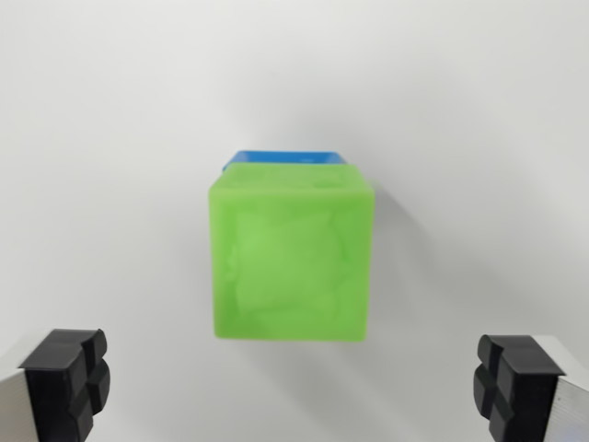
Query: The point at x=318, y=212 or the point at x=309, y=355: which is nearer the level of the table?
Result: The point at x=309, y=355 is lower.
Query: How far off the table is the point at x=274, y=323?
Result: Its height is 105 millimetres.
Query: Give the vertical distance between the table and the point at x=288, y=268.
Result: It's 105 millimetres up.
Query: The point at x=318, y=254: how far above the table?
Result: It's 104 millimetres up.
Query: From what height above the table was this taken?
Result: The camera is at 253 millimetres.
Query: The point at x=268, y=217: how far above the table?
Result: Its height is 105 millimetres.
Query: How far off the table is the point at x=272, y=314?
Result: Its height is 105 millimetres.
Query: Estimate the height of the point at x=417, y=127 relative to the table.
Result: Its height is 0 millimetres.
